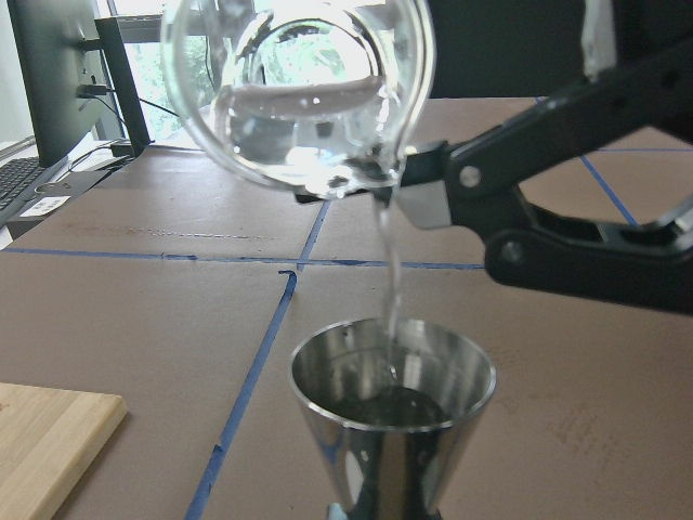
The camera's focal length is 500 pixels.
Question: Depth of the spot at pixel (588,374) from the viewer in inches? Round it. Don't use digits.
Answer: Sixteen inches

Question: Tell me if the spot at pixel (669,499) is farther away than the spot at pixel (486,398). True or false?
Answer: True

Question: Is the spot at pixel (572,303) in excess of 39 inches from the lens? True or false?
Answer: False

